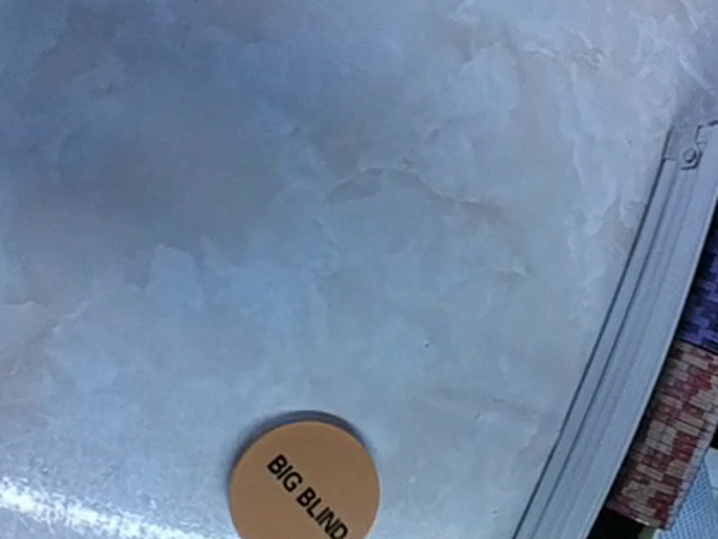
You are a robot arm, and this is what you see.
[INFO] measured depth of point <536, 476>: 8.7 in.
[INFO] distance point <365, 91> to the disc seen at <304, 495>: 5.0 in.
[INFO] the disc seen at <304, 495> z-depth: 7.3 in.
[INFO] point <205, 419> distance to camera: 6.8 in.
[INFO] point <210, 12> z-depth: 6.3 in.
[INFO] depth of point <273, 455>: 7.1 in.
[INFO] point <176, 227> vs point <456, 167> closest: Point <176, 227>.
